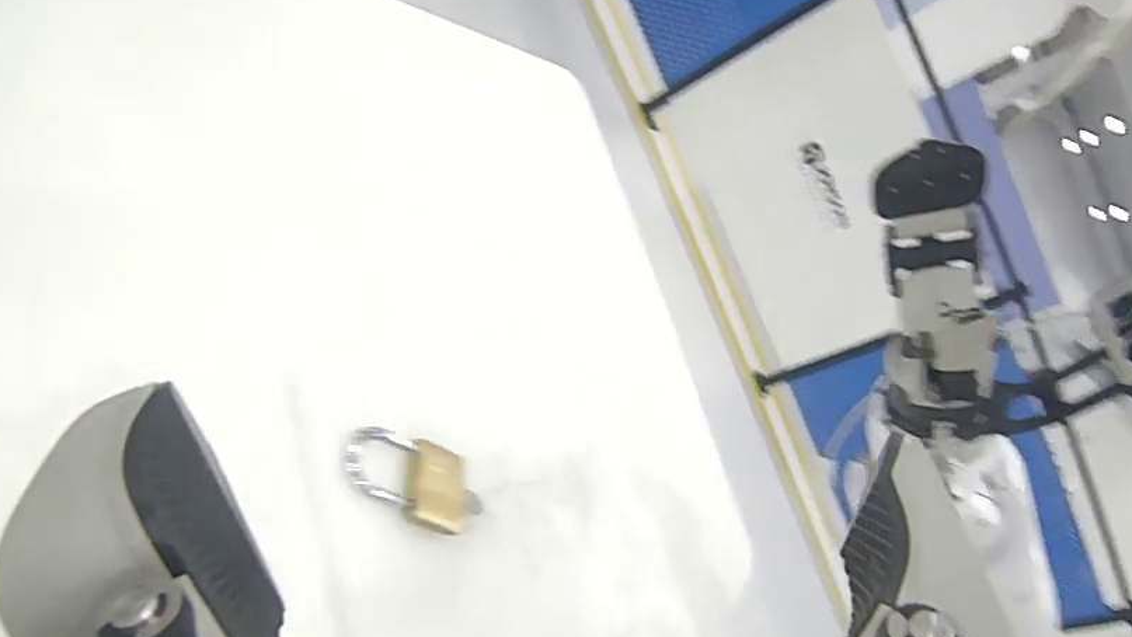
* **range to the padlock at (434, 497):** 14 inches
